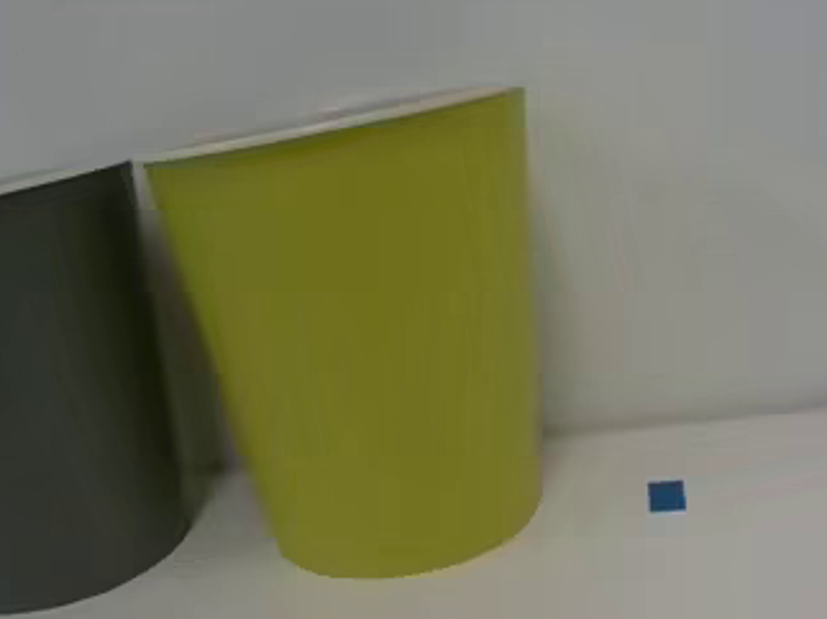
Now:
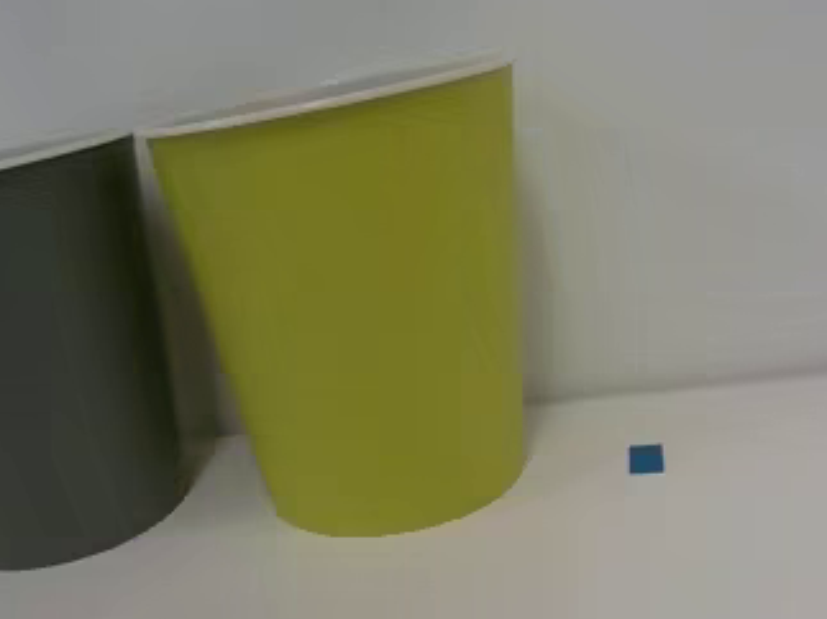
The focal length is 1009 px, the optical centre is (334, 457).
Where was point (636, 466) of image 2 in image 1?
[656, 504]
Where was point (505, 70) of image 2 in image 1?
[515, 94]
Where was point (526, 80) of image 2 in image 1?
[537, 105]
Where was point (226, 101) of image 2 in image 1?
[227, 127]
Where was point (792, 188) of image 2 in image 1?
[813, 212]
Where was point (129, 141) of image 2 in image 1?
[126, 167]
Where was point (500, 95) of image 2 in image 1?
[510, 121]
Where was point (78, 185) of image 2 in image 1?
[72, 212]
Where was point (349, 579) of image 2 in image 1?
out of view
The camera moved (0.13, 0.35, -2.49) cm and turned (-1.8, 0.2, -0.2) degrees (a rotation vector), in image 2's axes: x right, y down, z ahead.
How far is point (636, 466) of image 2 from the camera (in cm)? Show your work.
In image 1: (656, 504)
Lens distortion: small
Without the rotation = (656, 504) rotated by (1.8, -0.2, 0.2) degrees = (652, 473)
Shift in x = 652 - 636 = 16 px
Pixels from centre = 652 - 334 = 318 px
Depth = (focal length * move right - pixels from centre * move ahead) / shift = (1009 * 0.13 - 318 * (-2.49)) / 16 = (131.17 - (-791.82)) / 16 = 922.99 / 16 = 57.7 cm
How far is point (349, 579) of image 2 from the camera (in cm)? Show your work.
In image 1: out of view, so can't triangulate
Depth by eye ~ 52.2 cm
